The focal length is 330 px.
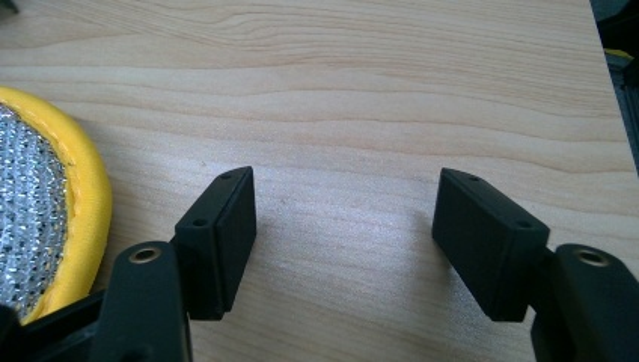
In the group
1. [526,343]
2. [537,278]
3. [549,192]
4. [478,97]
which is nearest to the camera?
[537,278]

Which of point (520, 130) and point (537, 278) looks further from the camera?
point (520, 130)

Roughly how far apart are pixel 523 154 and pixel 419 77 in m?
0.052

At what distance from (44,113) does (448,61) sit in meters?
0.156

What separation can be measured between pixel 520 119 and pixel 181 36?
15.4 centimetres

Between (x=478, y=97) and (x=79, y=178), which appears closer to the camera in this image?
(x=79, y=178)

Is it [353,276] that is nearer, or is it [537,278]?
[537,278]

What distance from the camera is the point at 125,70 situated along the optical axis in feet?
0.469

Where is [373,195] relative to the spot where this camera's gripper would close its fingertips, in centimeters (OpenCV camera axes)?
(1.0, -0.1, 0.2)

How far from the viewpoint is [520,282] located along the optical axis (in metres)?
0.066

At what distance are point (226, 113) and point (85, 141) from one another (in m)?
0.049

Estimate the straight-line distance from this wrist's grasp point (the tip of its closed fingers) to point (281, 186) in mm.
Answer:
23

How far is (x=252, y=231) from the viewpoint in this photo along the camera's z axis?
102 mm

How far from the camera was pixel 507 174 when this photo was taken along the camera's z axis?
0.119m

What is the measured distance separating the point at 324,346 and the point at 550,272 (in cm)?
6.0

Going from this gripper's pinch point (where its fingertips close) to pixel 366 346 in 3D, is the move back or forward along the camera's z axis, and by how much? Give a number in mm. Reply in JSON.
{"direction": "back", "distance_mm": 21}

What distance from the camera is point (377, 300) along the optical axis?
0.097 meters

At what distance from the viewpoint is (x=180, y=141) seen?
4.91 inches

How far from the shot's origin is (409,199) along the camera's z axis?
0.114 m

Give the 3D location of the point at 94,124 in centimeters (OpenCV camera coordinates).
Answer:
(-8.9, -2.2, 12.8)

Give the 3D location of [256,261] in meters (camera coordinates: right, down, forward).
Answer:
(-0.019, 0.025, 0.103)

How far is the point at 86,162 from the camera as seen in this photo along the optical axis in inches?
3.77

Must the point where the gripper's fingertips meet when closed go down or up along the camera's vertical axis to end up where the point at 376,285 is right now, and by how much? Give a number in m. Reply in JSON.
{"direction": "down", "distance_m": 0.025}

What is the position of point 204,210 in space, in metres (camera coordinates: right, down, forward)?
(-0.025, 0.006, 0.071)

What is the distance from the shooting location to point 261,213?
0.363 feet

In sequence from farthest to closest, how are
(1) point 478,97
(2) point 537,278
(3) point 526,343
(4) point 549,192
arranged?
1. (1) point 478,97
2. (4) point 549,192
3. (3) point 526,343
4. (2) point 537,278
